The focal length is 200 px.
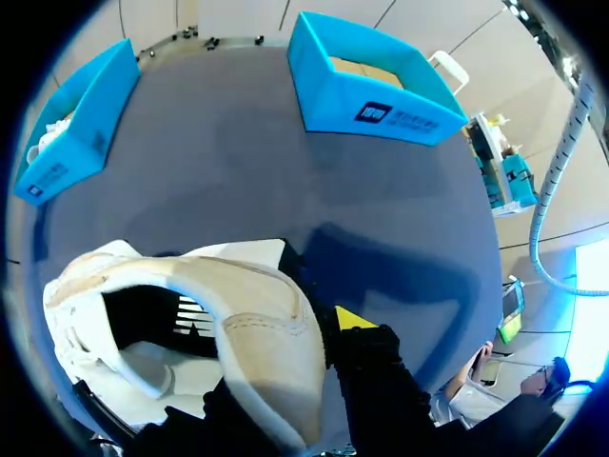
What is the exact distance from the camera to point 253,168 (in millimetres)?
287

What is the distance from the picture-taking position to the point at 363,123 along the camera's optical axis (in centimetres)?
32.5

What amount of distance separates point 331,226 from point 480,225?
51.2 cm

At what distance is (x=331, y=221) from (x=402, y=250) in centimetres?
14.9

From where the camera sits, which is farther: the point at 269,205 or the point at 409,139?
the point at 409,139

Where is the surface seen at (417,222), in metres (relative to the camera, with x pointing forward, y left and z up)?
(0.374, -0.203, 0.025)

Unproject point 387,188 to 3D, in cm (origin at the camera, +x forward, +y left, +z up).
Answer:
(36.2, -13.4, 8.7)

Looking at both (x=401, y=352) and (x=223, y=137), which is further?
(x=401, y=352)

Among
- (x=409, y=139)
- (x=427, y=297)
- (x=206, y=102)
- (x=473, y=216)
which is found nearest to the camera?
(x=206, y=102)

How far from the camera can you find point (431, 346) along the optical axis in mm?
343

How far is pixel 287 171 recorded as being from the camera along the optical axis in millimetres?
304

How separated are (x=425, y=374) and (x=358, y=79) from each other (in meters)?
0.584

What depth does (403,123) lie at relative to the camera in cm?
33.1

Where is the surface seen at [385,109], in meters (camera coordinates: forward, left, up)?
(0.287, -0.118, 0.217)

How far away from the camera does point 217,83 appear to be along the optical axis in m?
0.287

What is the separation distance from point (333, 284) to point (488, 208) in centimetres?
65.3

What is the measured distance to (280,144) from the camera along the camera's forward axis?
30.8 centimetres

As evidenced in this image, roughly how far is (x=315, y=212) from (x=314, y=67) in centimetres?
24.3

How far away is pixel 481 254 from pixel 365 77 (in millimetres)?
565

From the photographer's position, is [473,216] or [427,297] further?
[473,216]

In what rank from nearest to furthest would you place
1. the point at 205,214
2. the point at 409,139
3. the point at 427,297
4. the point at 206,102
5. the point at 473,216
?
the point at 205,214, the point at 206,102, the point at 427,297, the point at 409,139, the point at 473,216

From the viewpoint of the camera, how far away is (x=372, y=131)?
35.7 centimetres

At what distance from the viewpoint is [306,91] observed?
0.948ft
